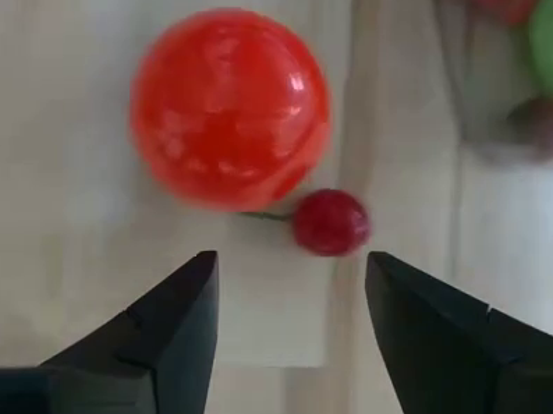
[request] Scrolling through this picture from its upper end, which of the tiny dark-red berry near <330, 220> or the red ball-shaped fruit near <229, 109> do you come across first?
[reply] The red ball-shaped fruit
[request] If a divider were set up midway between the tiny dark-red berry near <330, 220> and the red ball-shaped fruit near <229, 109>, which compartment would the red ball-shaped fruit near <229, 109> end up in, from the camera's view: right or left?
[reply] Left
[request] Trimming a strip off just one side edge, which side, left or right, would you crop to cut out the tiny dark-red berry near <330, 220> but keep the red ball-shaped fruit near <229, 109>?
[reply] Right
